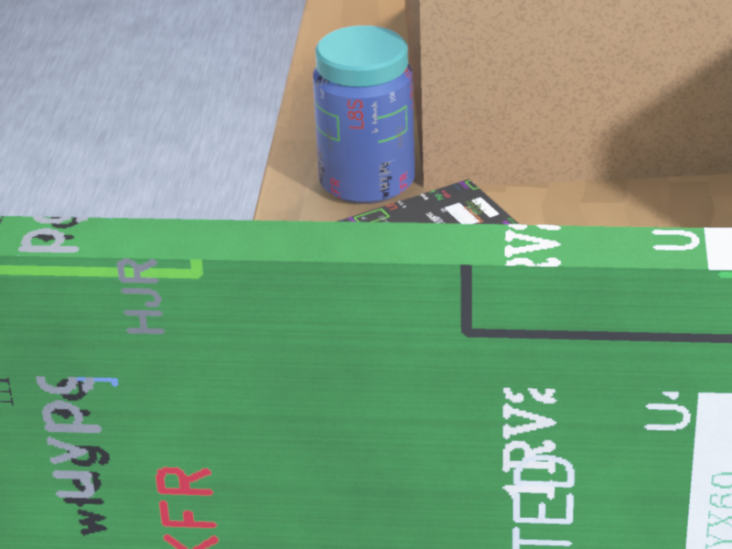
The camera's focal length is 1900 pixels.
**what depth is the point at (646,104) at**
about 1.22 m

**Camera distance of the jar at (363,114)?**
about 1.19 m

**Which sits further from the lens, the point at (405,26) or the point at (527,400)?**
the point at (405,26)

**Guess how far the point at (627,103) is from the lens.**
about 1.22 m

**does the point at (411,29) sit further than 0.9 m away from the lens
Write 1 for yes and 0 for no.**
1

**What is the distance between the camera and the point at (334,108)?**
about 1.19 m

**Estimate the camera's range to the point at (514,106).**
about 1.22 m

